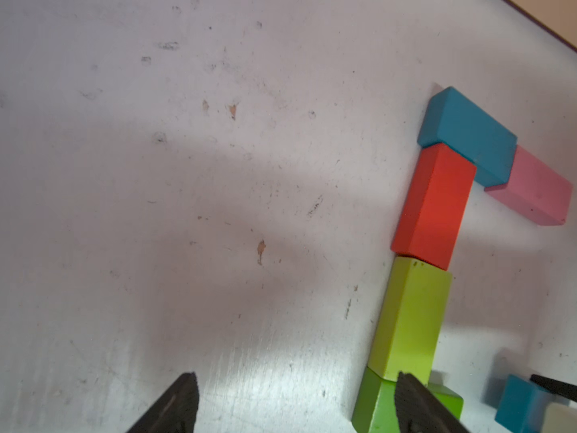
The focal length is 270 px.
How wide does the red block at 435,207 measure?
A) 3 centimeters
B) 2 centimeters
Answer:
A
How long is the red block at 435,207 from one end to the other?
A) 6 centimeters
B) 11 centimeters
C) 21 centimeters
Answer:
A
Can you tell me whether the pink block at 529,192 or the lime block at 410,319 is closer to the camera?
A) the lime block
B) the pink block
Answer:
A
